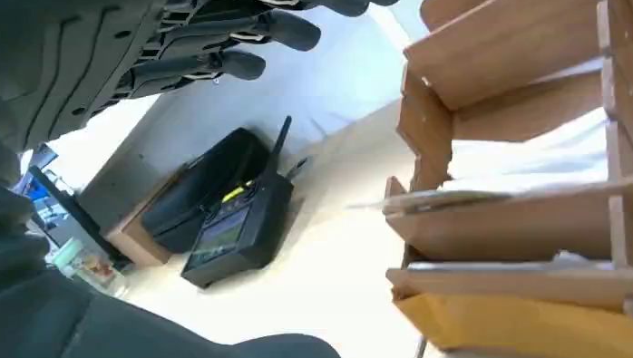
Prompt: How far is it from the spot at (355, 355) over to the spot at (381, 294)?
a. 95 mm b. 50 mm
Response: b

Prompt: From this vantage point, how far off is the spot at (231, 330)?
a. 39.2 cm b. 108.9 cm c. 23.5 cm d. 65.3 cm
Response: a

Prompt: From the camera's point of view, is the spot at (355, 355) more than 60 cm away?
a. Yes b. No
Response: b

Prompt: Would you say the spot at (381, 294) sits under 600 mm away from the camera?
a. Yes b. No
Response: a

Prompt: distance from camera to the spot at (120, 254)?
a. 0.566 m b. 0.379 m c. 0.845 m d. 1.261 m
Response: c

